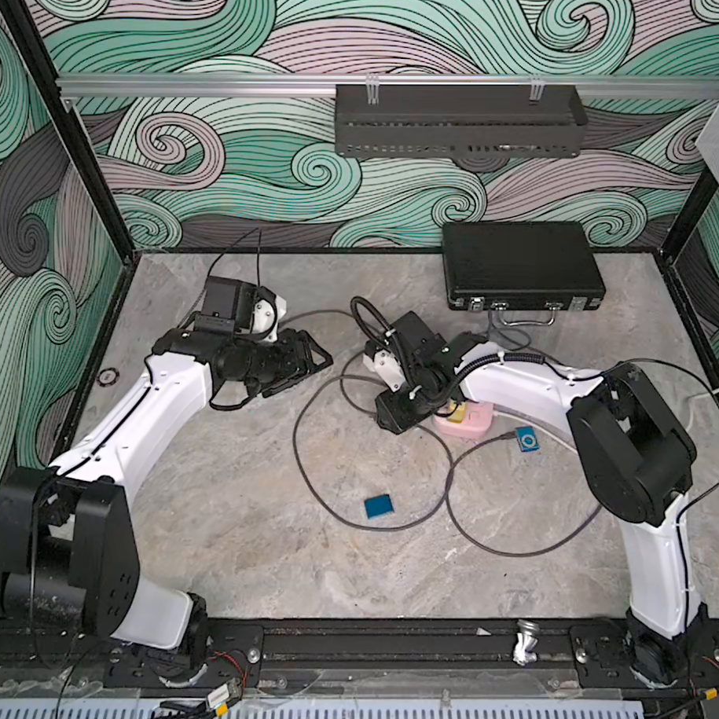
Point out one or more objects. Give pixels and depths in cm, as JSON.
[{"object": "black base rail", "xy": [582, 654], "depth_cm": 74.0}]
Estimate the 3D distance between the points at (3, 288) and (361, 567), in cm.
68.3
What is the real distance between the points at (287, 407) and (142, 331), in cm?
33.5
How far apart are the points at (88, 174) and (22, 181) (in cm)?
18.5
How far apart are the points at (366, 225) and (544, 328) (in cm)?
42.0
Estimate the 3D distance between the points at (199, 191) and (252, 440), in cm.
51.2
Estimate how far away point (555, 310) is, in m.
1.106
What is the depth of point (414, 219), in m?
1.225
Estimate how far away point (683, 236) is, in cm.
121.1
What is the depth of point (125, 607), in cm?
46.7
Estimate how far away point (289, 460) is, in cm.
92.7
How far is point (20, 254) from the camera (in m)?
0.915
